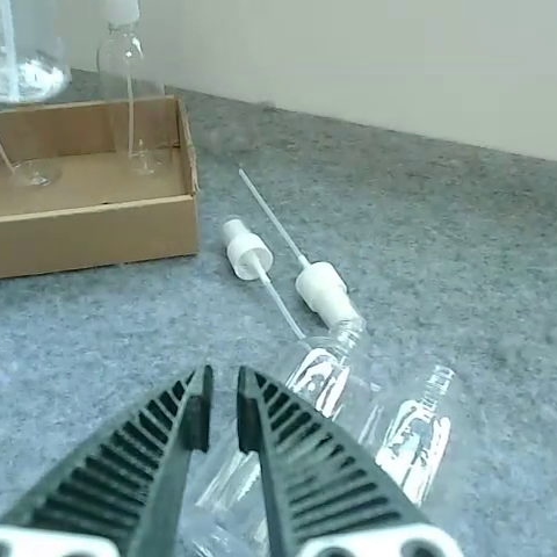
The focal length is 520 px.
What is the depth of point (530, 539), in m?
0.19
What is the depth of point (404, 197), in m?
0.36
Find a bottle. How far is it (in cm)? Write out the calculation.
Location: (129, 78)
Endpoints: (102, 93), (160, 80)
Apparent size = √((160 - 102)² + (93 - 80)²) = 59 px
True size ≈ 4.0 cm
Distance from the camera = focal length · true size / apparent size = 520 · 4.0 / 59 = 35.3 cm
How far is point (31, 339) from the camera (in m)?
0.27
